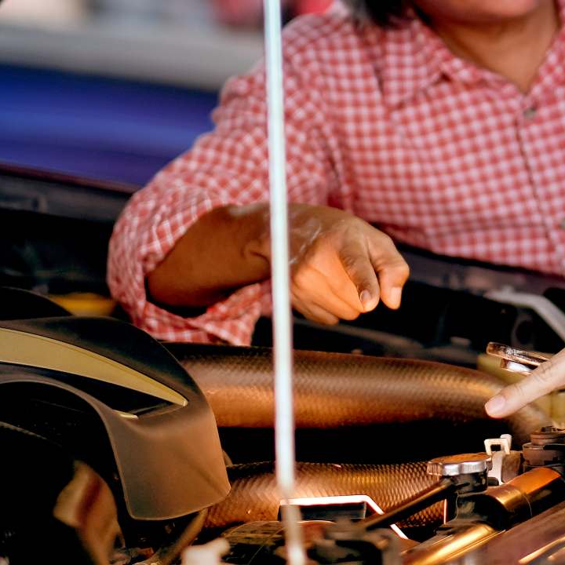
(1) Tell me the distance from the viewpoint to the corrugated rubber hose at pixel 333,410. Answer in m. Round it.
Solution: It's about 1.05 metres away.
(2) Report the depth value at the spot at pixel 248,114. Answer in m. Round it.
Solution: 1.48 metres from the camera.
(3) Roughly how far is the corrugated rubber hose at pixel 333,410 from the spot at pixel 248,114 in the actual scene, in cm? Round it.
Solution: I get 53 centimetres.
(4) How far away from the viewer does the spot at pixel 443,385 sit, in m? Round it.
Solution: It's roughly 1.06 metres from the lens.
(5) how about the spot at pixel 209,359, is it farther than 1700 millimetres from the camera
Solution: No
